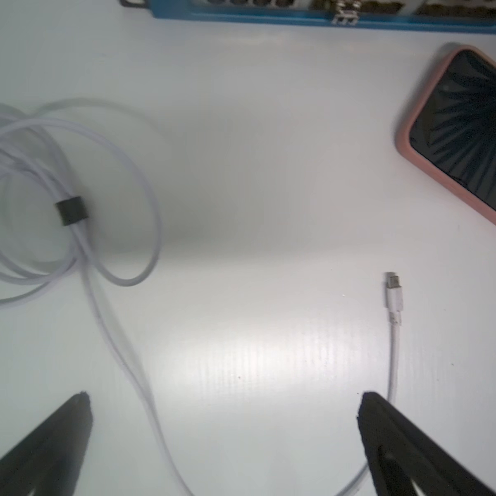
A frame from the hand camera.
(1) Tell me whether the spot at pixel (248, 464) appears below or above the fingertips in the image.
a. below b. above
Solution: a
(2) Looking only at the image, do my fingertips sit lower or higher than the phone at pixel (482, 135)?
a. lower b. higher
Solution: a
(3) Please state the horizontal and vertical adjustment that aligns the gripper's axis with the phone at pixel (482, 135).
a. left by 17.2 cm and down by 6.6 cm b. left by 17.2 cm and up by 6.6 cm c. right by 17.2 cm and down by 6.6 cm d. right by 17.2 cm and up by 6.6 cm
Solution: d
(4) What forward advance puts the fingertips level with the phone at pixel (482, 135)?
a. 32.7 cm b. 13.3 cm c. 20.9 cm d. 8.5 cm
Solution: b
